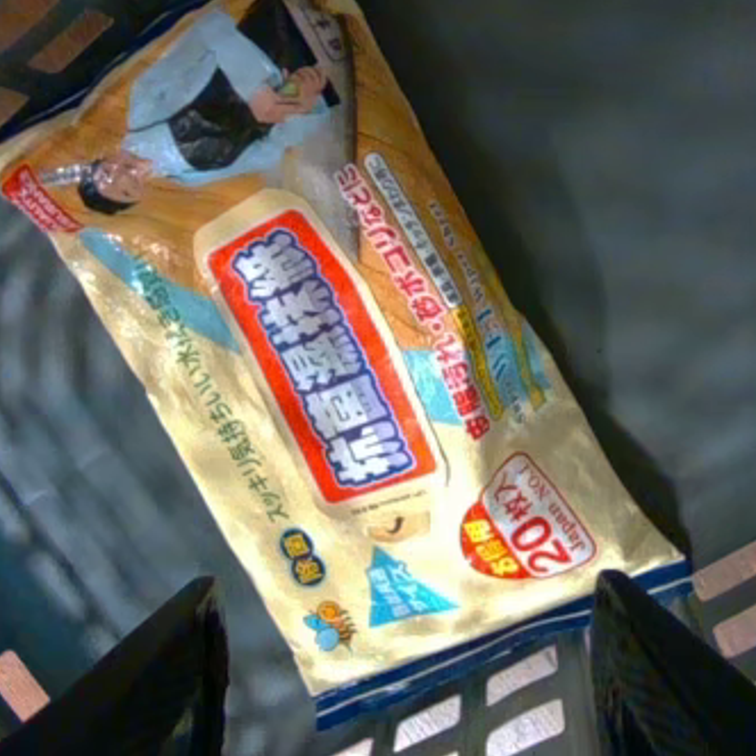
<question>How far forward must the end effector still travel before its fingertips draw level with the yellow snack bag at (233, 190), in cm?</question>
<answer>12.6 centimeters</answer>
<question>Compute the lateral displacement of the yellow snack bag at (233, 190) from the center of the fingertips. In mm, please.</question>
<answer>left by 48 millimeters</answer>
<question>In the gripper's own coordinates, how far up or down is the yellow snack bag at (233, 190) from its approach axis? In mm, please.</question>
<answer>up by 24 millimeters</answer>
